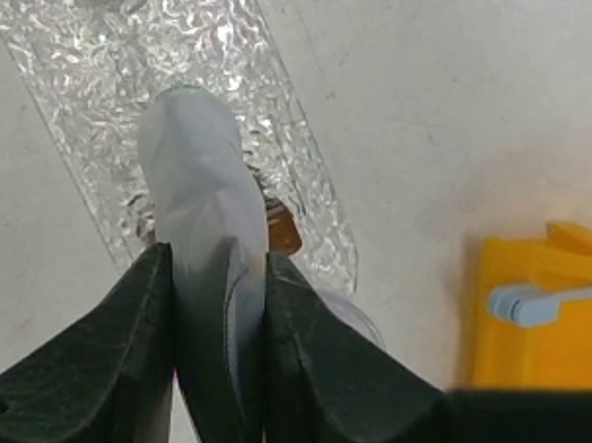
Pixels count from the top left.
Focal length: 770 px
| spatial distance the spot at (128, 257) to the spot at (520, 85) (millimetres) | 225 |
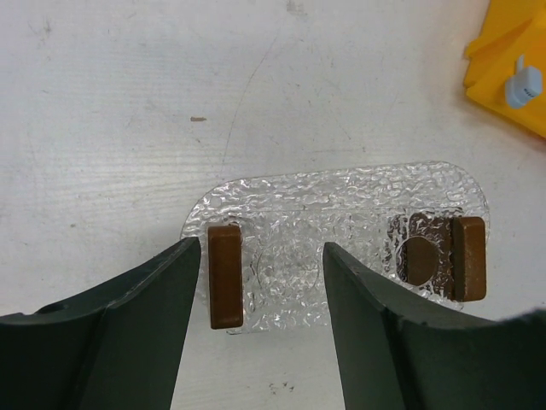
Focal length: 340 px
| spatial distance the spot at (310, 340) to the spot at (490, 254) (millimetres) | 202 |
